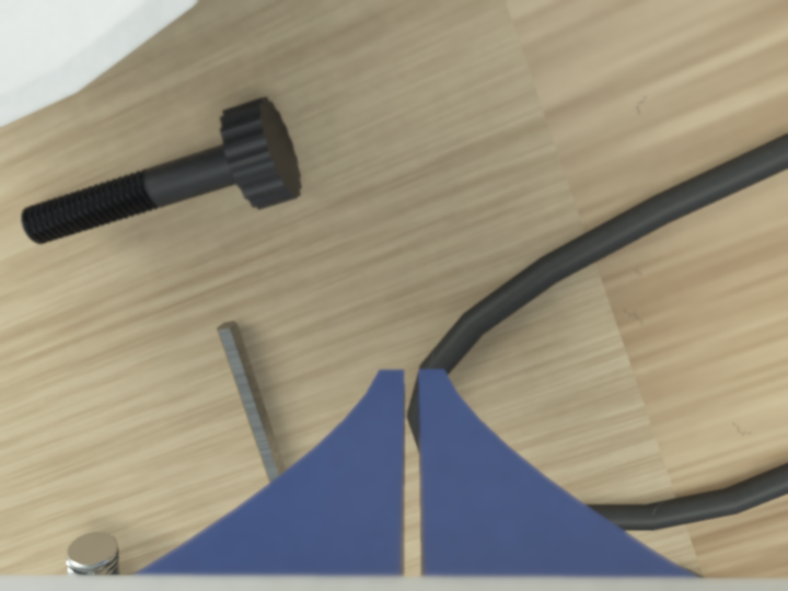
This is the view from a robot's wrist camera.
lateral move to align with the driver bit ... Left: 3.6 cm
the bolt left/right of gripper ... Left
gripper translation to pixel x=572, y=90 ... Right: 3.0 cm, then up: 5.1 cm, then forward: 2.8 cm
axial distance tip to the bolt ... 0.9 cm
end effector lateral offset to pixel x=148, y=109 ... Left: 5.2 cm
